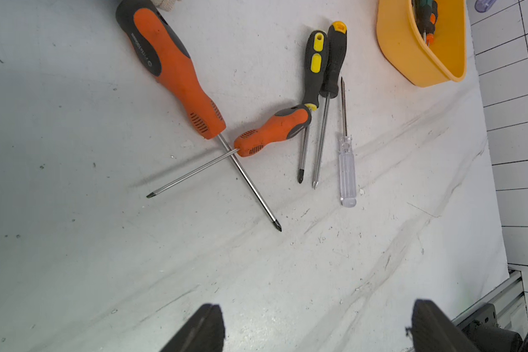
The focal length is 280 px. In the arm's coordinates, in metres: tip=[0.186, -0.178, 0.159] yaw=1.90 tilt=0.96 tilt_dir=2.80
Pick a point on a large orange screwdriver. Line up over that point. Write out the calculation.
Large orange screwdriver: at (171, 68)
Spot straight below the gripper: (171, 264)
Gap right in the image ≈ -0.020 m
Gap up in the image ≈ 0.123 m
Image right, in the arm's axes = (cos(yaw), sin(yaw)) = (cos(1.90), sin(1.90)) = (-0.323, 0.946)
Image up, in the arm's axes = (-sin(yaw), cos(yaw)) = (-0.946, -0.323)
Move = gap right × image right + gap up × image up = -0.020 × (-0.323, 0.946) + 0.123 × (-0.946, -0.323) = (-0.110, -0.059) m
Target = tip + move = (0.186, -0.178) + (-0.110, -0.059) = (0.076, -0.237) m
Distance to move = √((-0.110)² + (-0.059)²) = 0.125 m
Lined up before the move (within 0.02 m)? 0.125 ≥ 0.02, so no
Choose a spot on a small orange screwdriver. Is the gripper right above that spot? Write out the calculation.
Small orange screwdriver: at (272, 131)
Spot straight below the gripper: (171, 264)
Gap right in the image ≈ 0.067 m
Gap up in the image ≈ 0.100 m
Image right, in the arm's axes = (cos(yaw), sin(yaw)) = (cos(1.90), sin(1.90)) = (-0.323, 0.946)
Image up, in the arm's axes = (-sin(yaw), cos(yaw)) = (-0.946, -0.323)
Move = gap right × image right + gap up × image up = 0.067 × (-0.323, 0.946) + 0.100 × (-0.946, -0.323) = (-0.116, 0.031) m
Target = tip + move = (0.186, -0.178) + (-0.116, 0.031) = (0.070, -0.147) m
Distance to move = √((-0.116)² + 0.031²) = 0.120 m
Lined up (within 0.02 m)? 0.120 ≥ 0.02, so no
